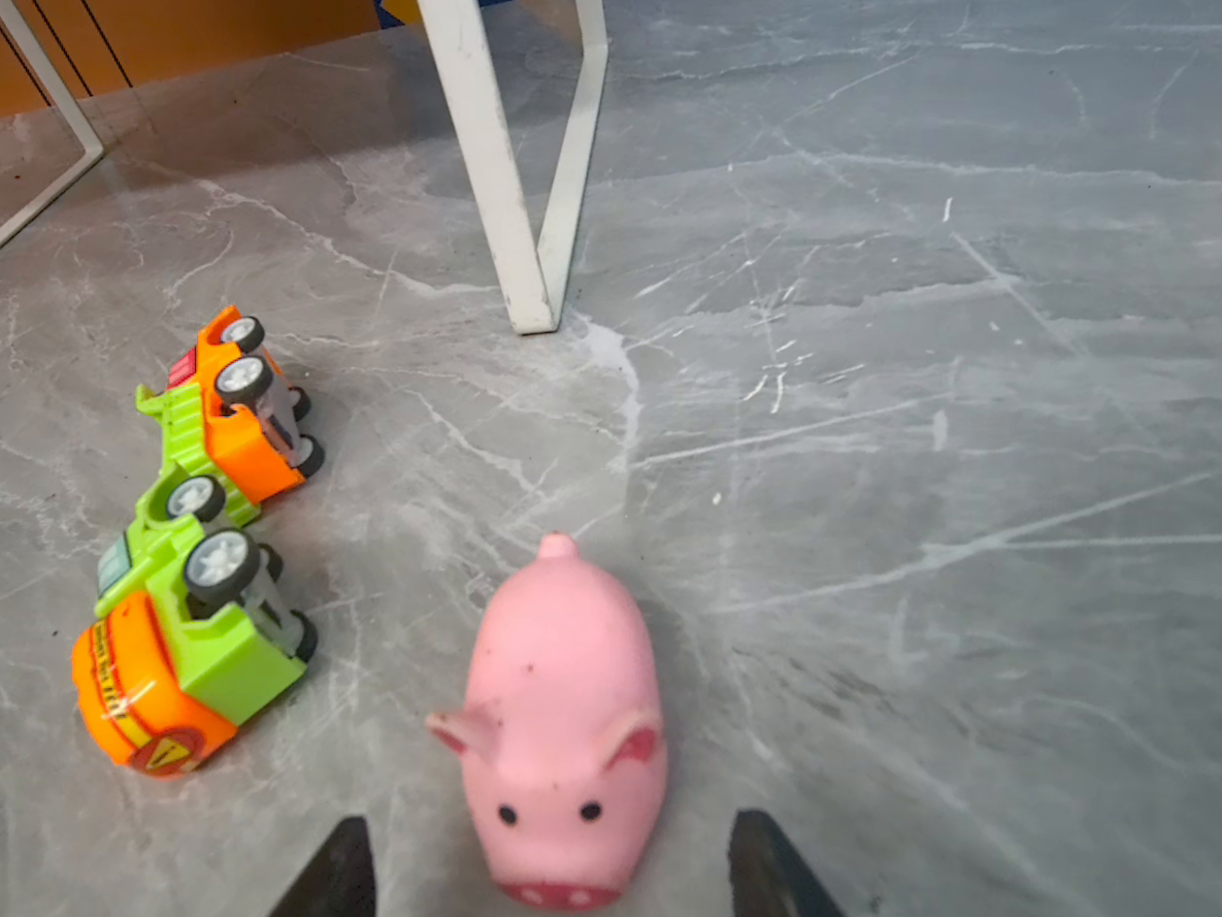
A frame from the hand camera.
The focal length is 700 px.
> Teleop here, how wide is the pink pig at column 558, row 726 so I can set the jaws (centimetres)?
Roughly 3.0 centimetres.
